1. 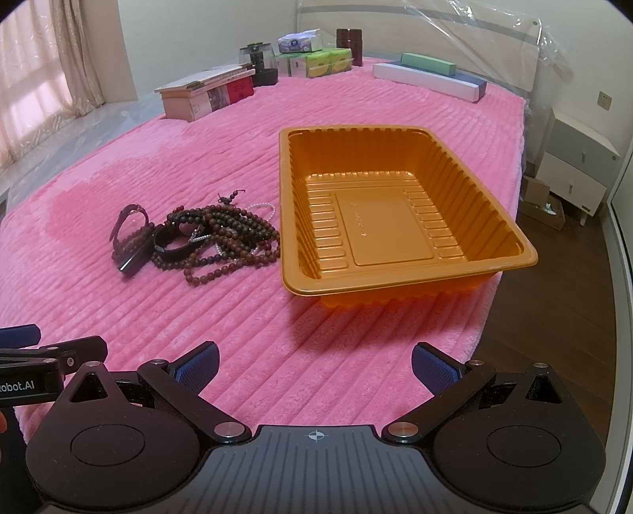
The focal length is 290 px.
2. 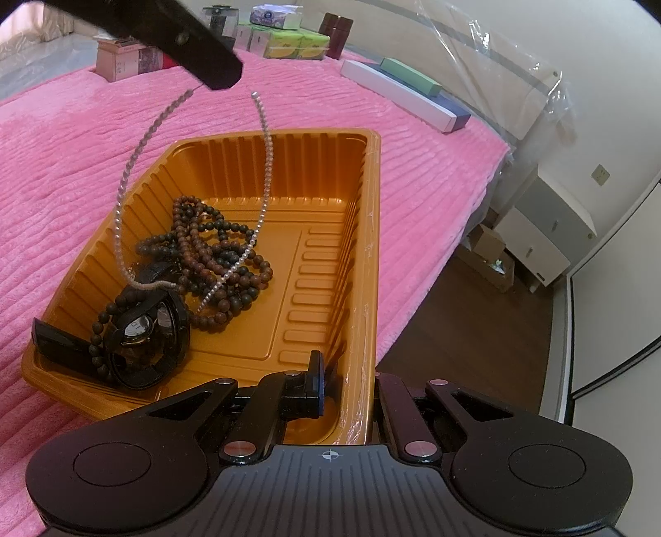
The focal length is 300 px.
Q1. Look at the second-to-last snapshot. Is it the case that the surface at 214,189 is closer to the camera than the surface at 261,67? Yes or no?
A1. Yes.

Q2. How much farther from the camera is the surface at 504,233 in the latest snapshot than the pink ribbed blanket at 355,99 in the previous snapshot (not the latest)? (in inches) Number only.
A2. 24

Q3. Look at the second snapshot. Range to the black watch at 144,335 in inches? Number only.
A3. 6

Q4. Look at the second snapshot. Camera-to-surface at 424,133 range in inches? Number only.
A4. 23

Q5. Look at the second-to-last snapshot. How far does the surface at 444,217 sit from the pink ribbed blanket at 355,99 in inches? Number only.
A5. 19

